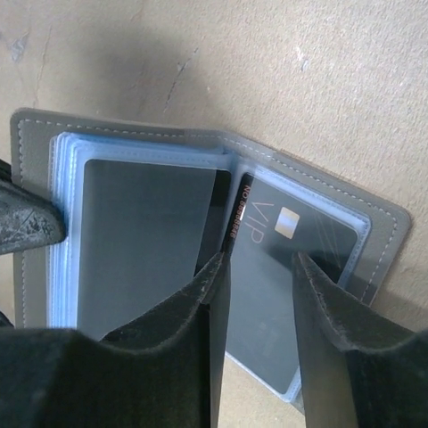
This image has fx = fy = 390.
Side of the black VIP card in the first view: right.
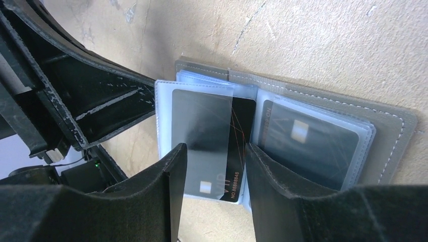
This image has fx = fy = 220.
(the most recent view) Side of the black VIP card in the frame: right.
